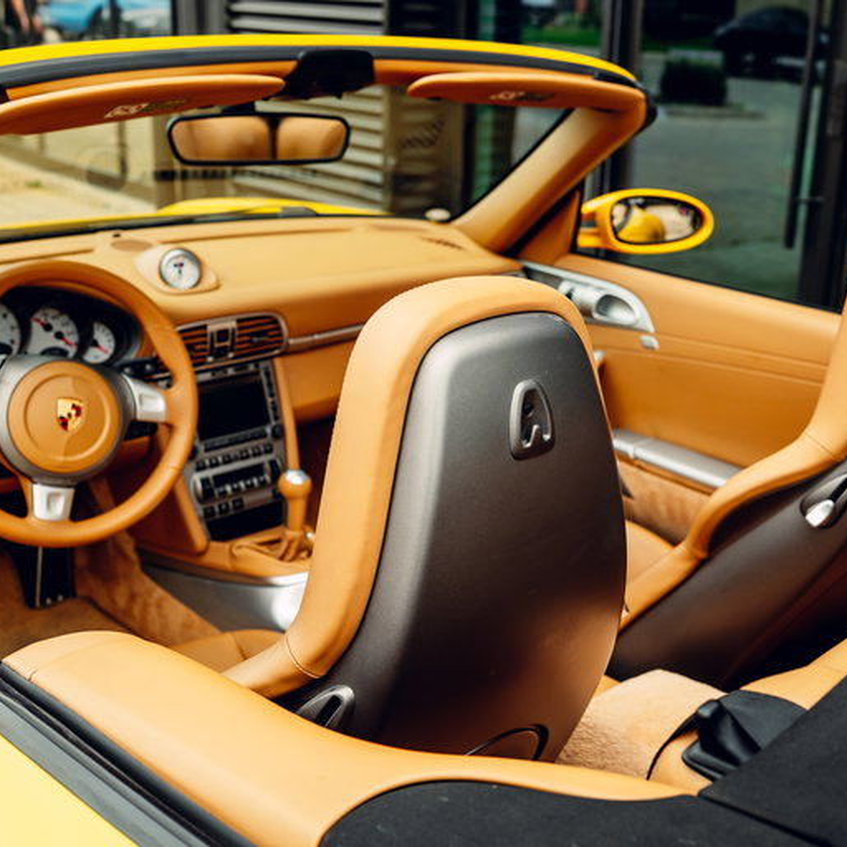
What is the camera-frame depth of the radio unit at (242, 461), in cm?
202.0
